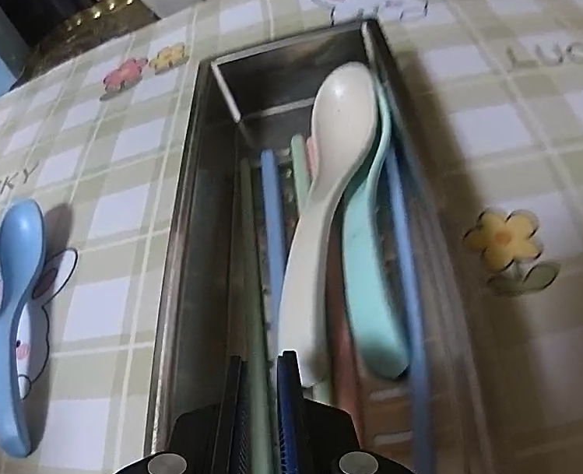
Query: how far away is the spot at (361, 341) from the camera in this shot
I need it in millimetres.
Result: approximately 155 millimetres
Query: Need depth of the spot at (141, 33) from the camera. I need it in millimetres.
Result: approximately 398 millimetres
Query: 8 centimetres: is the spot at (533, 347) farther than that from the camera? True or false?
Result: true
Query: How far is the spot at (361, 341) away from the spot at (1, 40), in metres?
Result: approximately 0.584 metres
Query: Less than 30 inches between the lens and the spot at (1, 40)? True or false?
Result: true
